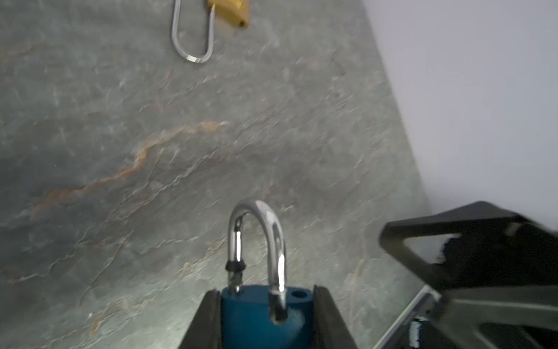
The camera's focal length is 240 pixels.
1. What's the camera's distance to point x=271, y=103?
The depth of point x=271, y=103 is 0.320 metres.
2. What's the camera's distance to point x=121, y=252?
The depth of point x=121, y=252 is 0.173 metres.
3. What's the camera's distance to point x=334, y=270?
The depth of point x=334, y=270 is 0.321 metres.
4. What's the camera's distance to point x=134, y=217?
The depth of point x=134, y=217 is 0.184 metres.
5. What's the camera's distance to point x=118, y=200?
The depth of point x=118, y=200 is 0.179 metres.
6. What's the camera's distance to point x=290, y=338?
The depth of point x=290, y=338 is 0.082 metres.
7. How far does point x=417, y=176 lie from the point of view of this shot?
Point x=417, y=176 sits 0.584 metres from the camera.
